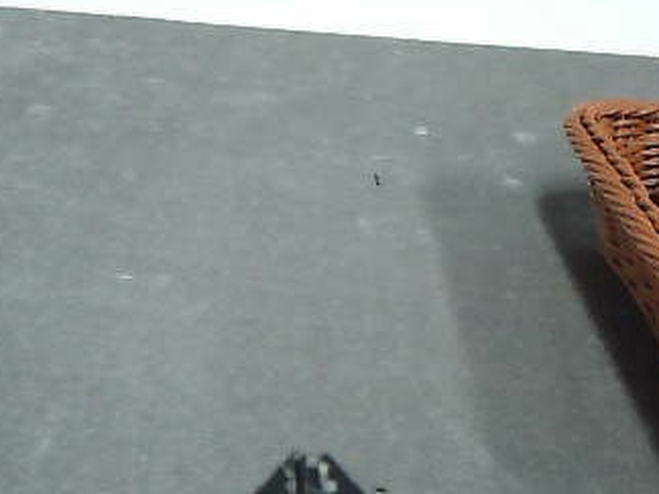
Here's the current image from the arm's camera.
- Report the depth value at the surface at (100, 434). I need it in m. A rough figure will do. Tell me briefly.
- The camera is separated from the surface at (100, 434) by 0.31 metres.
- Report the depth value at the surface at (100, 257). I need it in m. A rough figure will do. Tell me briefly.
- The camera is separated from the surface at (100, 257) by 0.41 metres.
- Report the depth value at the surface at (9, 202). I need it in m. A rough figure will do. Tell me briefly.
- The camera is separated from the surface at (9, 202) by 0.45 metres.
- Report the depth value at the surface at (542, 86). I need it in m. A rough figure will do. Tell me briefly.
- The camera is separated from the surface at (542, 86) by 0.67 metres.
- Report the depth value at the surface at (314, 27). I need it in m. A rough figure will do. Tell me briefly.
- The camera is separated from the surface at (314, 27) by 0.74 metres.
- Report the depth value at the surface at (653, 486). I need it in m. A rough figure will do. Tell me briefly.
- The camera is separated from the surface at (653, 486) by 0.31 metres.
